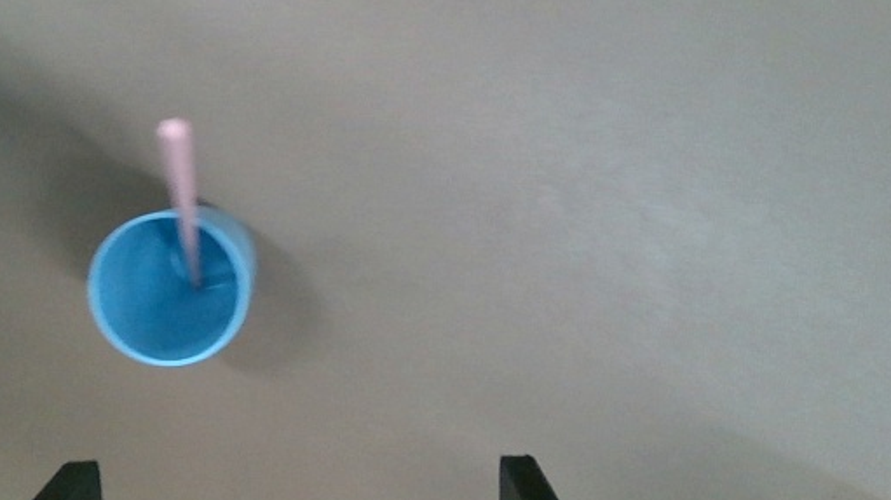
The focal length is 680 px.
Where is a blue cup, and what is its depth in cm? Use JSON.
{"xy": [164, 323], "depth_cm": 38.6}
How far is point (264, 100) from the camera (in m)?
0.421
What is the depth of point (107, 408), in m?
0.451
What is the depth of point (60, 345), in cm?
44.5
